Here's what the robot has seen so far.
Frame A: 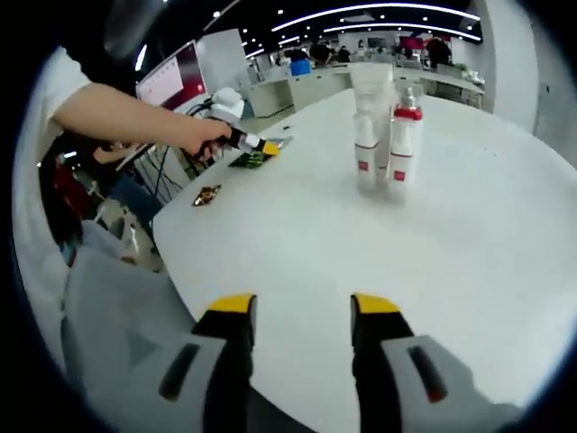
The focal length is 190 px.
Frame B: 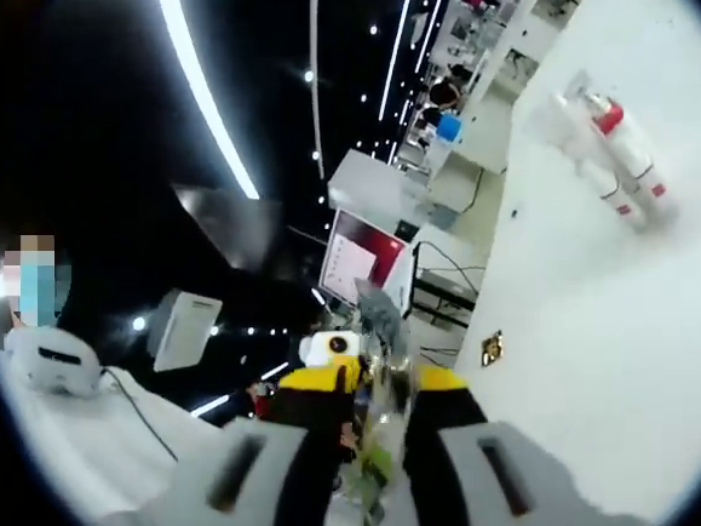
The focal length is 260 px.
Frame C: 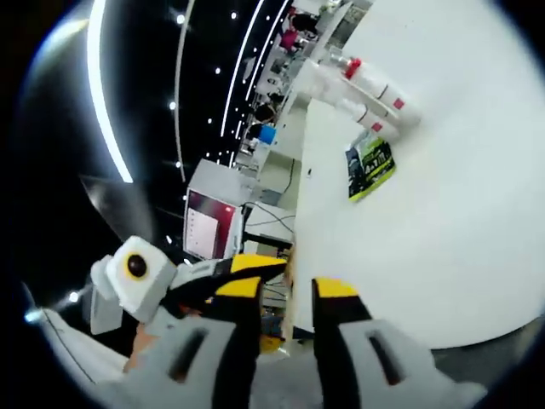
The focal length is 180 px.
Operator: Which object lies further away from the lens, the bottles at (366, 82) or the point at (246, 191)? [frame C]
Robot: the point at (246, 191)
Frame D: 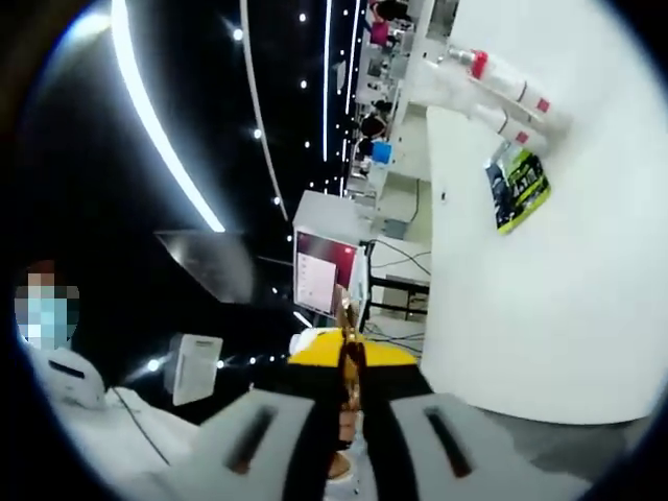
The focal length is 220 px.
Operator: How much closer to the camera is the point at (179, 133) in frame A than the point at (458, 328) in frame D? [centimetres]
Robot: 8.3 cm
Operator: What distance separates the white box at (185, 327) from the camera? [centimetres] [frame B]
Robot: 220.6 cm
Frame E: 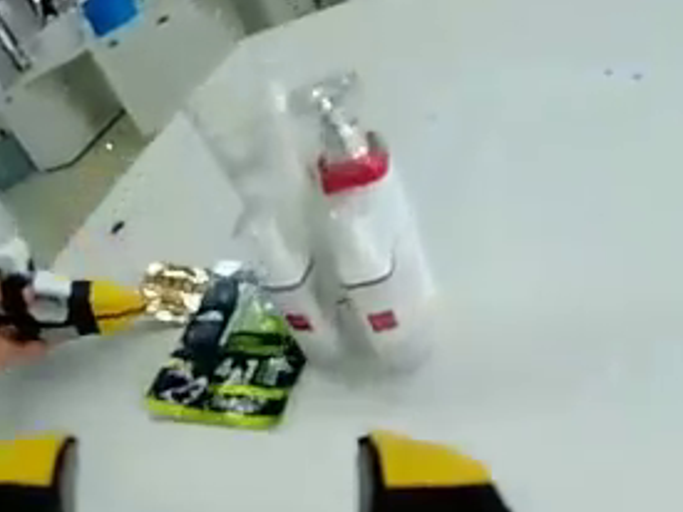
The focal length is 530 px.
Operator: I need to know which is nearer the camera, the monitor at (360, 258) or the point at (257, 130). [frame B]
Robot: the monitor at (360, 258)
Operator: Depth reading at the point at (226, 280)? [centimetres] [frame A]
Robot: 22.8 cm
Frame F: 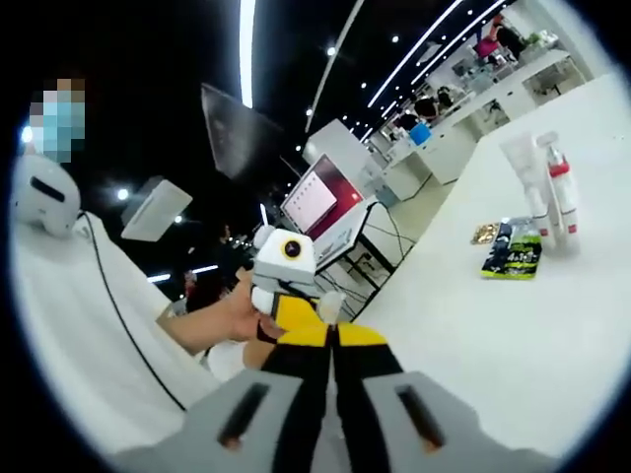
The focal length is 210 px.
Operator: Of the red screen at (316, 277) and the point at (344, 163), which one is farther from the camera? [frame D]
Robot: the point at (344, 163)
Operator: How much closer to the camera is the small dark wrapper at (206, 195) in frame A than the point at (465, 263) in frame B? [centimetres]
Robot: 169.8 cm
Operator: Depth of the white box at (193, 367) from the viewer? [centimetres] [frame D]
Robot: 176.7 cm
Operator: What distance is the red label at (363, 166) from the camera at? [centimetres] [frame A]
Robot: 24.6 cm
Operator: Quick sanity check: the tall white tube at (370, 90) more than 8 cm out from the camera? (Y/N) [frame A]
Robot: Y
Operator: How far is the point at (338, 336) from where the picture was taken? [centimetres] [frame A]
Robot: 15.4 cm
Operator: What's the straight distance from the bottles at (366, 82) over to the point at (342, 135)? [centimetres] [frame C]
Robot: 27.9 cm
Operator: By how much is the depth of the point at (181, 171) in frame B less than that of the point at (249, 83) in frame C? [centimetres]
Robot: 295.9 cm
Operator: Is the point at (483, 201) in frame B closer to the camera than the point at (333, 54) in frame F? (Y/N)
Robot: N
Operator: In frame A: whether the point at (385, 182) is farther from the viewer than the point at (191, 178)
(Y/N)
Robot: N
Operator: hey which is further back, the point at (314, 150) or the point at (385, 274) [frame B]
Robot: the point at (314, 150)
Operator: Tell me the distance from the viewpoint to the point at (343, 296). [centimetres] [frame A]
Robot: 18.3 cm
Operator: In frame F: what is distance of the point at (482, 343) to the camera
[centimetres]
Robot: 19.8 cm
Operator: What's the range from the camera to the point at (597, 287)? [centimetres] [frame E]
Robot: 30.5 cm
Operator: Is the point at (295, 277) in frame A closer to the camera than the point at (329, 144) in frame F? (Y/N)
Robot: Y
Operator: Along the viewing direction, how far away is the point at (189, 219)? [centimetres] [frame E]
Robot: 56.0 cm
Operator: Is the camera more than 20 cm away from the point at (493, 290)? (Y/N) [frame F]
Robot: Y
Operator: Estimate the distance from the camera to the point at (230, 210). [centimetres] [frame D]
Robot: 299.6 cm
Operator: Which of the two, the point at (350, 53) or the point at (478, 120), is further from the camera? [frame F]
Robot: the point at (350, 53)
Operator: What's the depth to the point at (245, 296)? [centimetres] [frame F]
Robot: 24.9 cm
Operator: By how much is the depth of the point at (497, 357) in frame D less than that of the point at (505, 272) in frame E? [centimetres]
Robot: 13.4 cm
